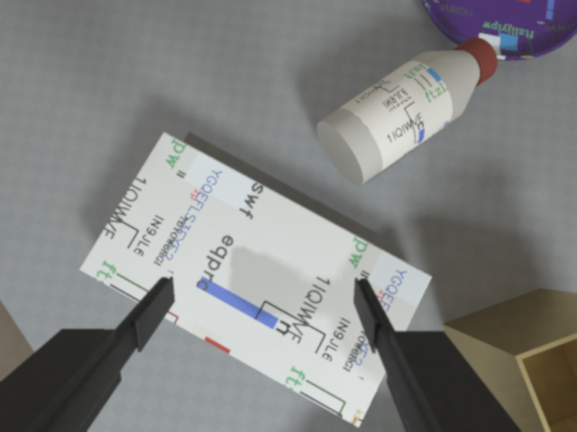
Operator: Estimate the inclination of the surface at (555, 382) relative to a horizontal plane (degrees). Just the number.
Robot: 0
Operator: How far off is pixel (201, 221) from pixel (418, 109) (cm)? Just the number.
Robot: 14.6
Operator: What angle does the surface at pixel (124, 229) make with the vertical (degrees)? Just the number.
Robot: 90
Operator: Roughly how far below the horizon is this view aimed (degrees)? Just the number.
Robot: 83
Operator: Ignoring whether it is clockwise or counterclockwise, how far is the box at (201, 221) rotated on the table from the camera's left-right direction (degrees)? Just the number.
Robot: 29
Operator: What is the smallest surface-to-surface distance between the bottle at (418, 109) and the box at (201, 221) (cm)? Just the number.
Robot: 3.2
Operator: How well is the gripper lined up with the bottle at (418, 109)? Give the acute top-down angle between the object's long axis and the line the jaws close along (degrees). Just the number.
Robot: 35
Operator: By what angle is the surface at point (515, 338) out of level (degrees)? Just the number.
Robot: 90
